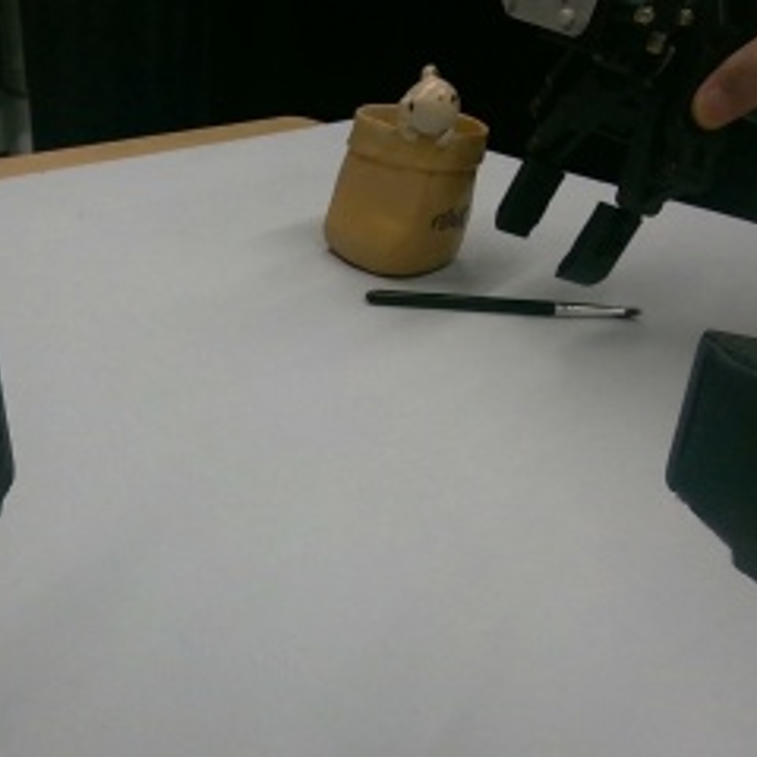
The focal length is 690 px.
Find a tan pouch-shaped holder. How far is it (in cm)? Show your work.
Location: (408, 190)
Edge pixels: (380, 276), (437, 76)
Apparent size = sqrt((437 - 380)^2 + (276 - 76)^2) = 208 px
Real size: about 10.4 cm
Distance = focal length * real size / apparent size = 690 * 10.4 / 208 = 34.5 cm
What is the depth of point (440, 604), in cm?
19.4
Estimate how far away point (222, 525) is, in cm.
21.0
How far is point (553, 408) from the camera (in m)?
0.287
